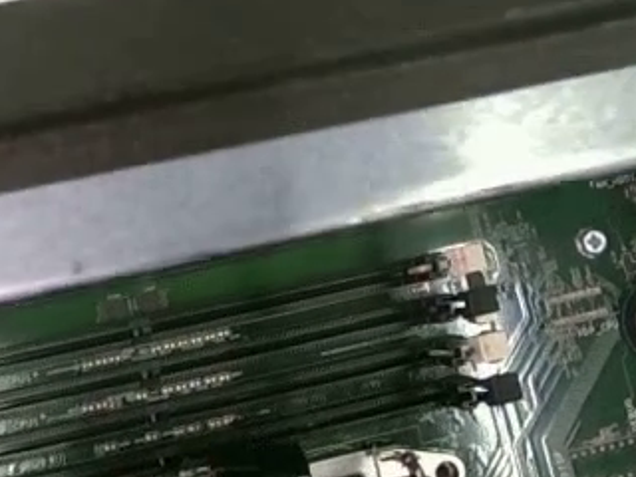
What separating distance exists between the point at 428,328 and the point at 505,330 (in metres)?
0.022

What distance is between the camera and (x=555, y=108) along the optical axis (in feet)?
0.180

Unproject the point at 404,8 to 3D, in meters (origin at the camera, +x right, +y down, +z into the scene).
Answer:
(0.006, -0.015, 0.053)

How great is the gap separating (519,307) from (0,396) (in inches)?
5.23

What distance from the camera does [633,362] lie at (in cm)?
21.8

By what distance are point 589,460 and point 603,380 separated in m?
0.020

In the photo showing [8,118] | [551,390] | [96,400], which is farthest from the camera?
[551,390]

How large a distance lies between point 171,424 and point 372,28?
158 millimetres

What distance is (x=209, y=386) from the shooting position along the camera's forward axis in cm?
19.6

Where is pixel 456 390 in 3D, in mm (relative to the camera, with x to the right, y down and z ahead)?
(33, 37, 201)

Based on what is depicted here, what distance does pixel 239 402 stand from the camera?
0.196m

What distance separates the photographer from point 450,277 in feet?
0.654

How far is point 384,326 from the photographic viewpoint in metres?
0.204

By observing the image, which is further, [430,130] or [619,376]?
[619,376]

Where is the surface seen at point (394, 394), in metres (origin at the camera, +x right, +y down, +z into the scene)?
(0.018, 0.038, 0.203)

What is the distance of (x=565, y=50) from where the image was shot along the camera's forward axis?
5.5cm

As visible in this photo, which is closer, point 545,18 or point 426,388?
point 545,18

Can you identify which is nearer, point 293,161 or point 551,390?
point 293,161

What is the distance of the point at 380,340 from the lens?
0.204 m

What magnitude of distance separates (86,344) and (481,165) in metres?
0.157

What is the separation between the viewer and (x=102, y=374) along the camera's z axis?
7.53 inches

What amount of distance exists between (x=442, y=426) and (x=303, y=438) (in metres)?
0.036

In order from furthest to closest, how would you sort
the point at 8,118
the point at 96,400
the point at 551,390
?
the point at 551,390 > the point at 96,400 > the point at 8,118
